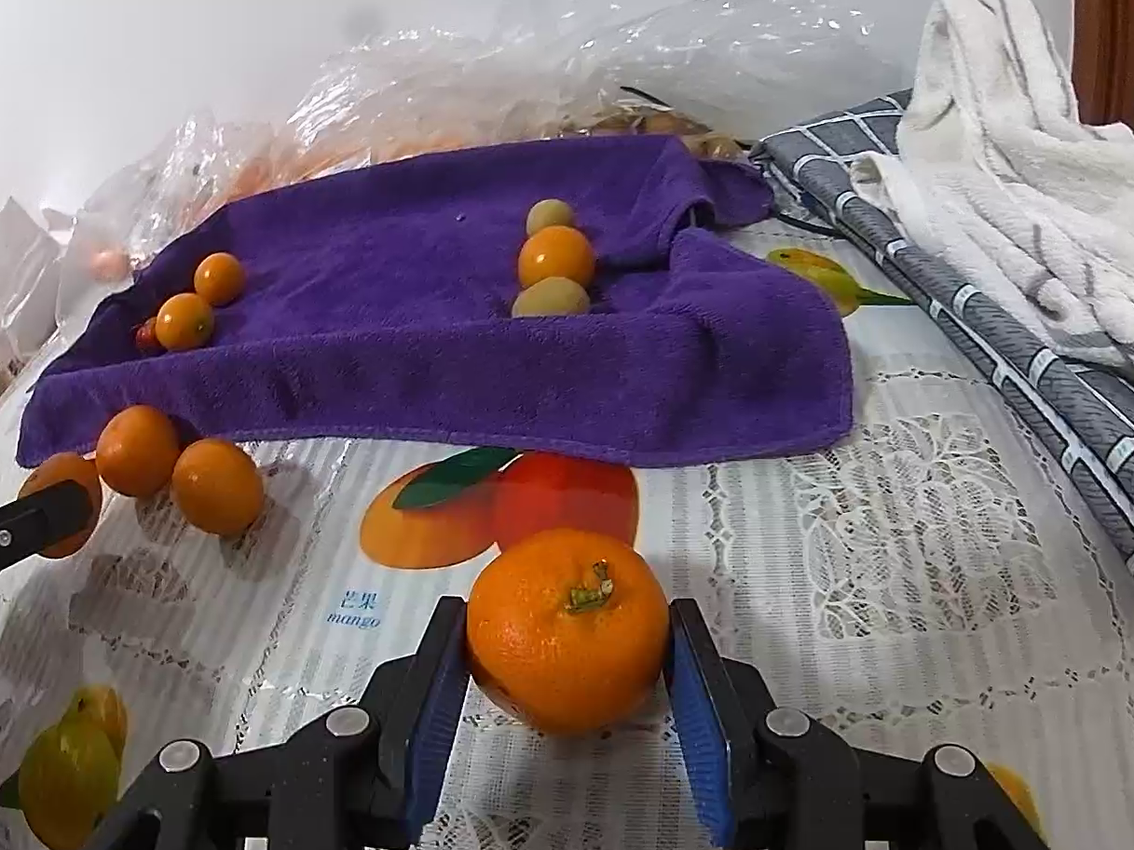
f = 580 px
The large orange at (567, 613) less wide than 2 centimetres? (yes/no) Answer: No.
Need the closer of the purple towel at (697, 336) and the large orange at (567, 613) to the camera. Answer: large orange
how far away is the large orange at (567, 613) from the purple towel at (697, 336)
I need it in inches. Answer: 3.6
